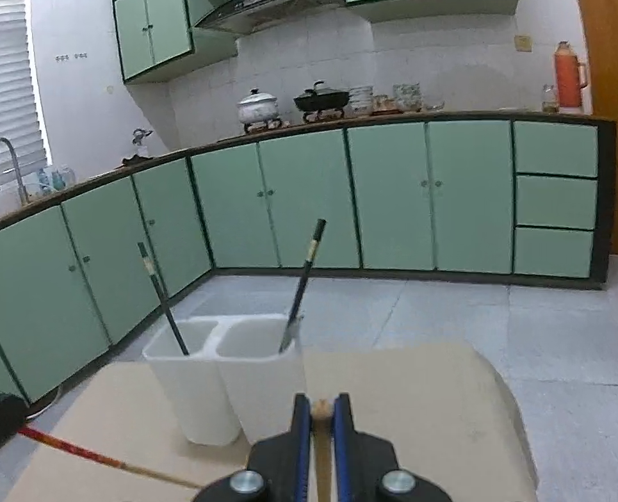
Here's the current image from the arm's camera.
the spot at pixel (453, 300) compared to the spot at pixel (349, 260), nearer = The spot at pixel (453, 300)
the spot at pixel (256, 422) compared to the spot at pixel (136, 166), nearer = The spot at pixel (256, 422)
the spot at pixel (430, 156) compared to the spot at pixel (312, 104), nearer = The spot at pixel (430, 156)
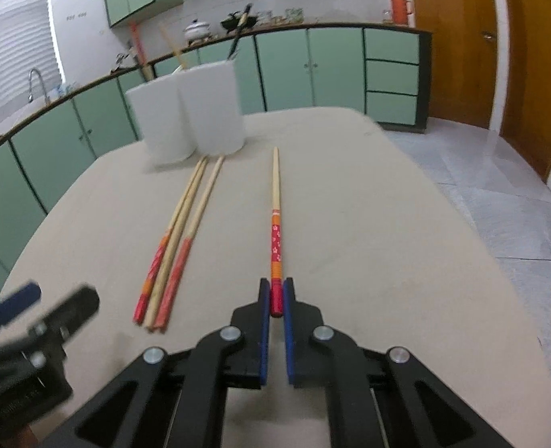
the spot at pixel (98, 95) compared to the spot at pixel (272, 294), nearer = The spot at pixel (272, 294)
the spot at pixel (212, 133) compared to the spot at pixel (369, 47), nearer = The spot at pixel (212, 133)
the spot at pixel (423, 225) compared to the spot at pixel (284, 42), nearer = The spot at pixel (423, 225)
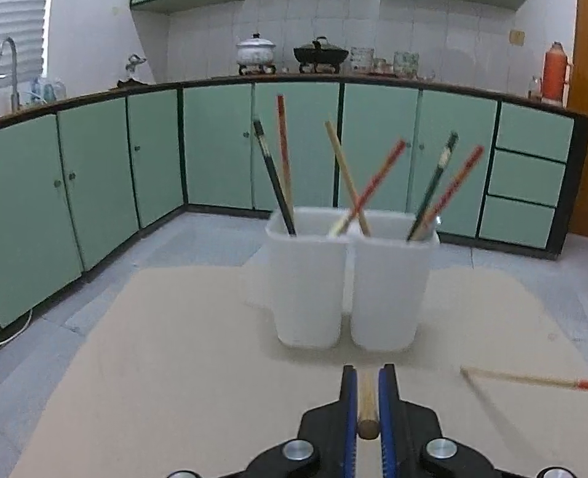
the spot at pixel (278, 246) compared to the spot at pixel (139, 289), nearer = The spot at pixel (278, 246)
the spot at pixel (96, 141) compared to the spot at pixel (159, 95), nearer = The spot at pixel (96, 141)
